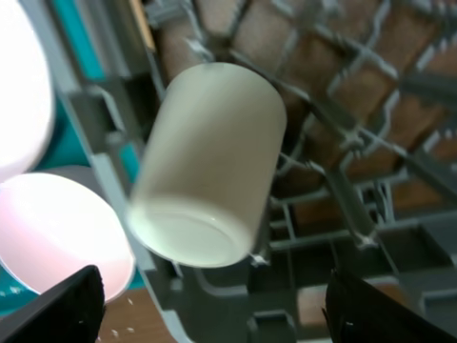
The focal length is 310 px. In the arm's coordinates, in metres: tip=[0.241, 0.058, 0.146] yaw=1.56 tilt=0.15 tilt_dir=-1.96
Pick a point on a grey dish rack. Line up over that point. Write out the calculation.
Grey dish rack: at (229, 304)
Where the gripper would land: (223, 231)
Offset right in the picture ~ 0.000 m
Offset up in the picture ~ -0.079 m
Picture right, in the arm's axes = (cos(yaw), sin(yaw)) = (cos(1.56), sin(1.56)) = (0.011, 1.000)
Picture up, in the arm's axes = (-sin(yaw), cos(yaw)) = (-1.000, 0.011)
Move = offset right * picture right + offset up * picture up = 0.000 * (0.011, 1.000) + (-0.079) * (-1.000, 0.011) = (0.079, -0.001) m
New position = tip + move = (0.241, 0.058) + (0.079, -0.001) = (0.320, 0.057) m
Length of the move = sqrt(0.079**2 + (-0.001)**2) = 0.079 m
Lined up before the move (within 0.02 m)? 0.079 >= 0.02, so no
